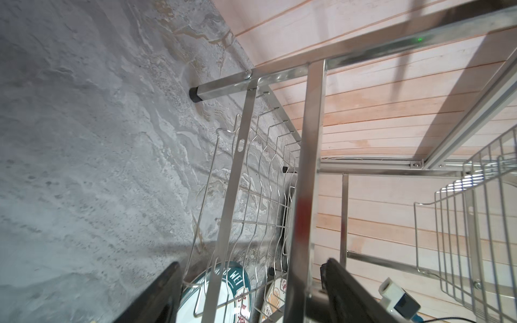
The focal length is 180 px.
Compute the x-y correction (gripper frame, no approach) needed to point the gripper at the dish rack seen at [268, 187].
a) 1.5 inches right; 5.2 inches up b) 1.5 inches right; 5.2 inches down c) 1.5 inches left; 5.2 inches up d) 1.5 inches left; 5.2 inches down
b) 1.5 inches right; 5.2 inches down
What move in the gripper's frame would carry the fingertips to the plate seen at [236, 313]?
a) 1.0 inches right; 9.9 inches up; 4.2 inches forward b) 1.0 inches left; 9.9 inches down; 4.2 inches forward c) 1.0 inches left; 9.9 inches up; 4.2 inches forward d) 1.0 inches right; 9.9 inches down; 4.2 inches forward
b) 1.0 inches left; 9.9 inches down; 4.2 inches forward
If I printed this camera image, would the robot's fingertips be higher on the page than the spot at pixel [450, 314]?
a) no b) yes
b) yes
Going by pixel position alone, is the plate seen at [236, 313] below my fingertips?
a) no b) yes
b) yes
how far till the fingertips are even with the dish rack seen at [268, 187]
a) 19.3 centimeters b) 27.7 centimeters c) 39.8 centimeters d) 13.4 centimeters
b) 27.7 centimeters
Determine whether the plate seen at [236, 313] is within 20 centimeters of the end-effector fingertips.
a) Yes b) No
b) No
